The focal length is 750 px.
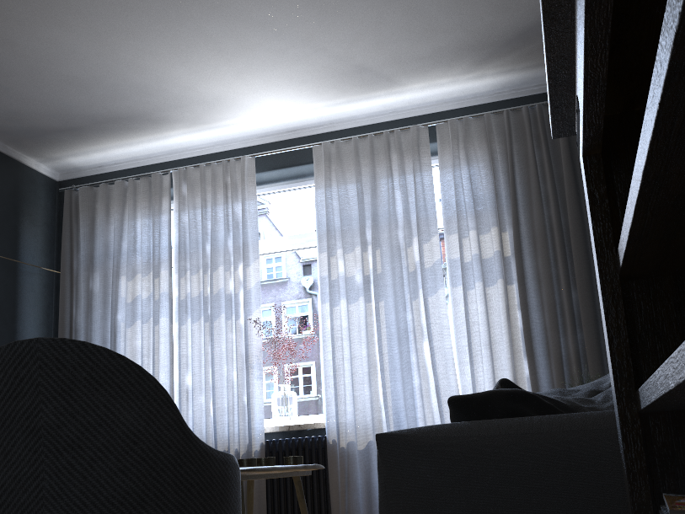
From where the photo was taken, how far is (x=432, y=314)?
15.6 ft

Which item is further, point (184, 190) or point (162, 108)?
point (184, 190)

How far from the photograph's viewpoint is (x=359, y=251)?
5085 millimetres

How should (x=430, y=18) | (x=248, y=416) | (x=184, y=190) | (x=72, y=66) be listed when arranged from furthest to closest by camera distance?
(x=184, y=190) → (x=248, y=416) → (x=72, y=66) → (x=430, y=18)

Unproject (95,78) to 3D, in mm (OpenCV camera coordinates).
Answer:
(-1542, -1111, 4802)

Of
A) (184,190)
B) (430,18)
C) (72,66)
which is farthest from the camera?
(184,190)

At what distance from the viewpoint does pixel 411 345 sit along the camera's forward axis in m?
4.79

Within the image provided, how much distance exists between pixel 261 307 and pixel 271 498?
143 cm

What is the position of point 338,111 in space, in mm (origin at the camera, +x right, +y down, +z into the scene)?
(-28, -1033, 5386)

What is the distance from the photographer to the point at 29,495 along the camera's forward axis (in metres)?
1.44

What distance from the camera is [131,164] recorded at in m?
6.01

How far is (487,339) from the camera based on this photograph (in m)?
4.67

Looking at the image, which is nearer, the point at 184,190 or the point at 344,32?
the point at 344,32

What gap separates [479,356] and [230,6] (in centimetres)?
250

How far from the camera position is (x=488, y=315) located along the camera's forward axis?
467 centimetres

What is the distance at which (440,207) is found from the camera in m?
5.40

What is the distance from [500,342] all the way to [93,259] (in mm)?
3116

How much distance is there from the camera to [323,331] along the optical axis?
16.4 feet

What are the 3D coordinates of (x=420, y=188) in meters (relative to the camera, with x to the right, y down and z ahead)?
(0.52, -0.46, 5.01)

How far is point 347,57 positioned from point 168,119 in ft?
4.76

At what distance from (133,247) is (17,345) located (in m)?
4.25

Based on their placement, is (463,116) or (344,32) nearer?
(344,32)

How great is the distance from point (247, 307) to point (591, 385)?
3475 millimetres
